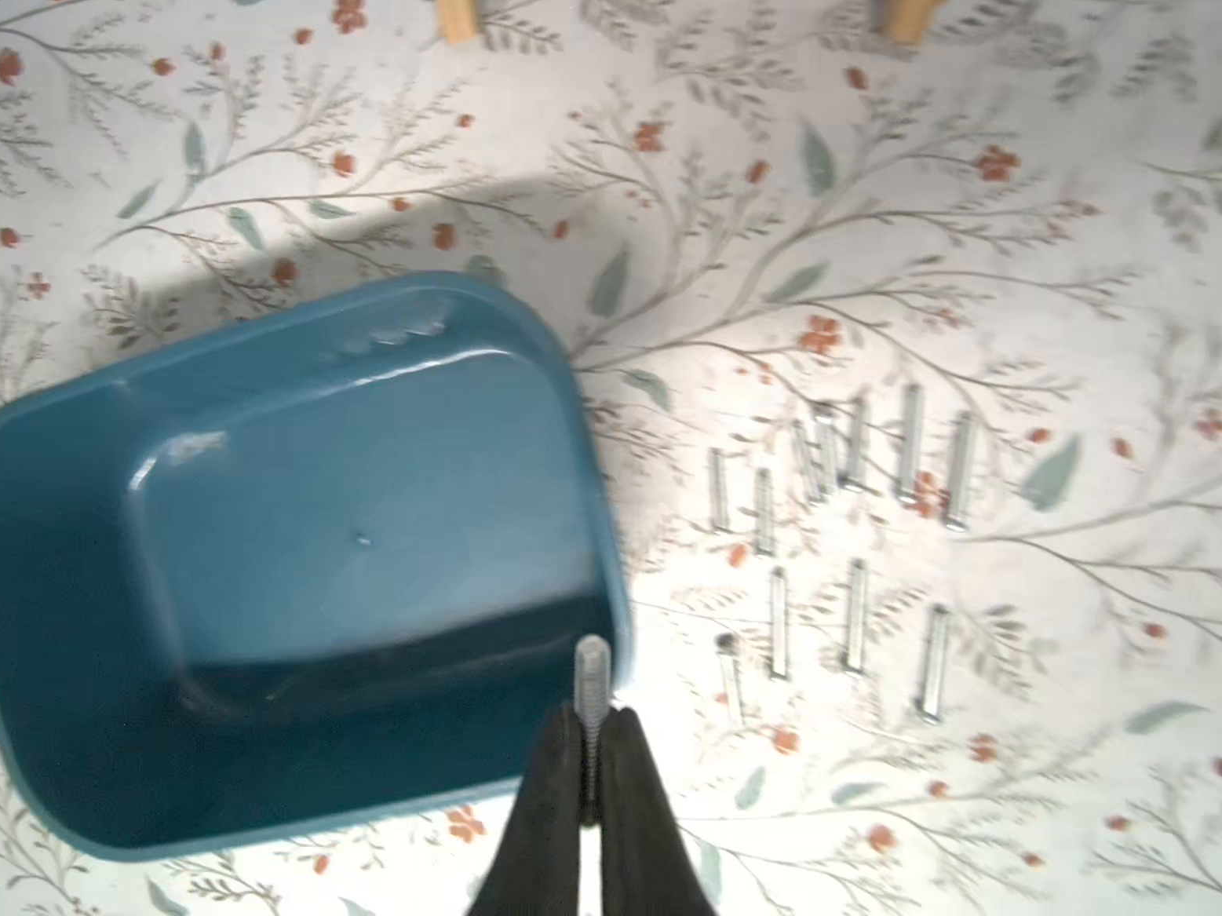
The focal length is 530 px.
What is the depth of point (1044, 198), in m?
0.211
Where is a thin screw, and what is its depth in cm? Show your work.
Pixel: (936, 646)
Edges: (927, 723), (937, 605)
Size in the image = sqrt((937 - 927)^2 + (723 - 605)^2) = 118 px
Physical size ≈ 4.9 cm
Depth = focal length * physical size / size in the image = 530 * 4.9 / 118 = 22.0 cm
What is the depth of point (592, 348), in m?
0.232
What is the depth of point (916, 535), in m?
0.223
